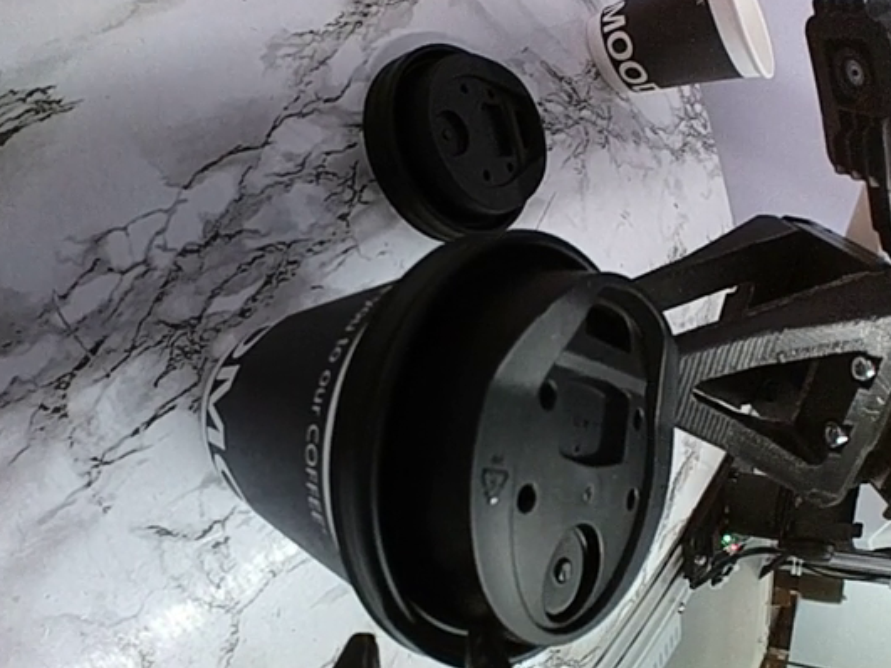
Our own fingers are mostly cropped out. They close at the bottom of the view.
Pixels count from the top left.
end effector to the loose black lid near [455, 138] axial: 0.172 m
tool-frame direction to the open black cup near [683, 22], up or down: Up
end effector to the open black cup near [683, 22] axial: 0.271 m
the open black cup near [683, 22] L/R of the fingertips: Right
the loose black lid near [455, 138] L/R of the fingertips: Right
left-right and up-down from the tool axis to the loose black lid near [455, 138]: 0.014 m right, then 0.078 m up
